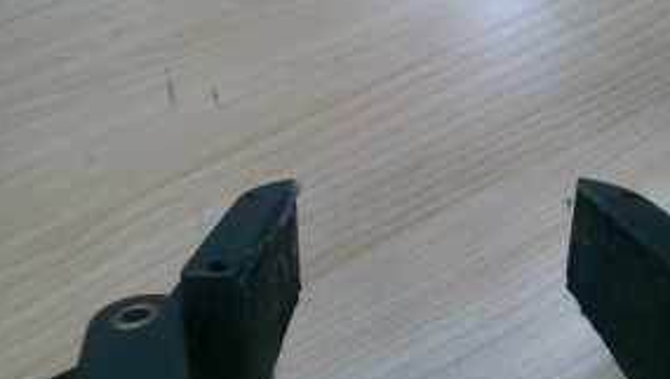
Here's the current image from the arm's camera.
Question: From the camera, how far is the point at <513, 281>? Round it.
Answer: It's roughly 0.16 m from the lens.

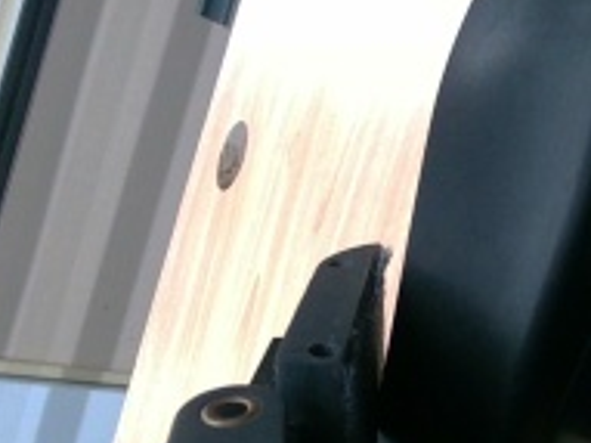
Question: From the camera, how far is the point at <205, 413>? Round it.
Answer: It's roughly 0.07 m from the lens.

